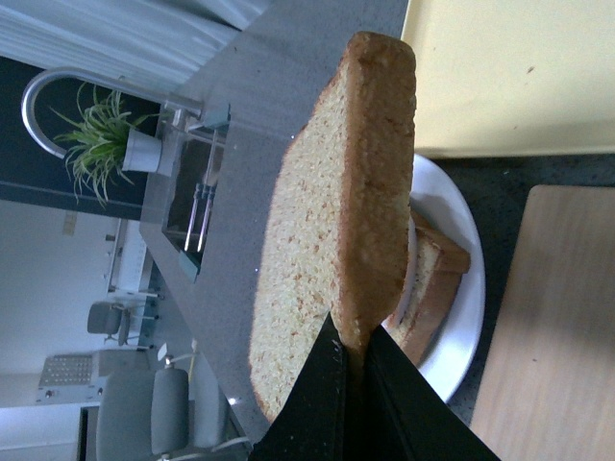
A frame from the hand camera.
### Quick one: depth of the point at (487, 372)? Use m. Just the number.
0.199

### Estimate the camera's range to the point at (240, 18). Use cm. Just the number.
76.8

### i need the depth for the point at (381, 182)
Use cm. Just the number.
8.8

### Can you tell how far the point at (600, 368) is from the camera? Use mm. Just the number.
157

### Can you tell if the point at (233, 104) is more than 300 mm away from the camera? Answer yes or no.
yes

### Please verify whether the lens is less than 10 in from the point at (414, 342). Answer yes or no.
yes

